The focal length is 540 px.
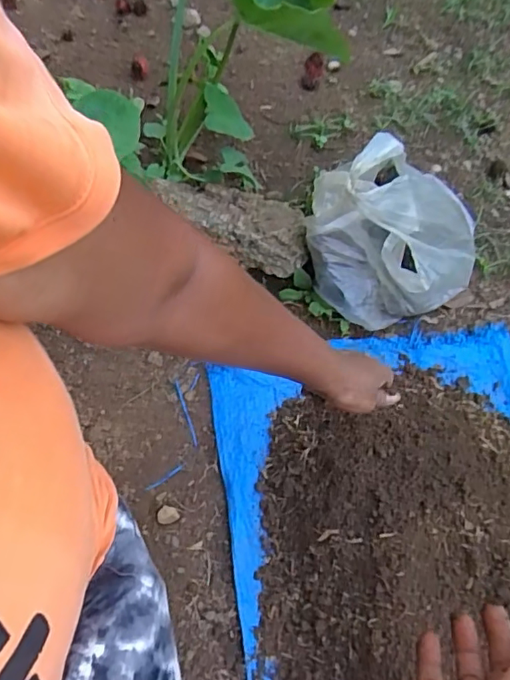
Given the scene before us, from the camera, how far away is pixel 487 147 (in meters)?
1.082

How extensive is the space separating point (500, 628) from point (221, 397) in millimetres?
490

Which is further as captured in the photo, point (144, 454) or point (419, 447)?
point (144, 454)

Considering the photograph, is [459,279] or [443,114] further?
[443,114]

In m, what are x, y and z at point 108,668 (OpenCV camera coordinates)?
(-0.084, 0.188, 0.307)

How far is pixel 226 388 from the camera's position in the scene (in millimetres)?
800

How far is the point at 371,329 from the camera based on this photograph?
0.814m

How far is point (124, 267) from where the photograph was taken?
26.5 cm

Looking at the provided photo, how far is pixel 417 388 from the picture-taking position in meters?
0.787

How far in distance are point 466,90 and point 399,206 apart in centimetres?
65.7

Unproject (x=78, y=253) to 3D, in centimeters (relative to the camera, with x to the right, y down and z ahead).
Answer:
(-7.2, -3.5, 21.9)

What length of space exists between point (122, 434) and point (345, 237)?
0.426 metres

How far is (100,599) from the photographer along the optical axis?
33.9 cm

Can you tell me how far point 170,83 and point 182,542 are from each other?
0.883 m

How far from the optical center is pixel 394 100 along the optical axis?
1125mm

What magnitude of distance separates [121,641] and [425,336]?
0.648 meters

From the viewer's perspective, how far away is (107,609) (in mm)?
335

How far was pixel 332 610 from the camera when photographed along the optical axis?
2.048ft

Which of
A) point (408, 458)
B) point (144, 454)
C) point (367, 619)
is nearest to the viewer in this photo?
point (367, 619)

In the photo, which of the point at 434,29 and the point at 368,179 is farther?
the point at 434,29

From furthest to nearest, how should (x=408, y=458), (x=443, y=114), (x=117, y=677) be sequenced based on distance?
(x=443, y=114) → (x=408, y=458) → (x=117, y=677)

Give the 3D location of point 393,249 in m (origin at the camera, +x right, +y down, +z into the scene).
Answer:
(0.188, -0.123, 0.732)

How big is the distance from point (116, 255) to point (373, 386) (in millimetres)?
375
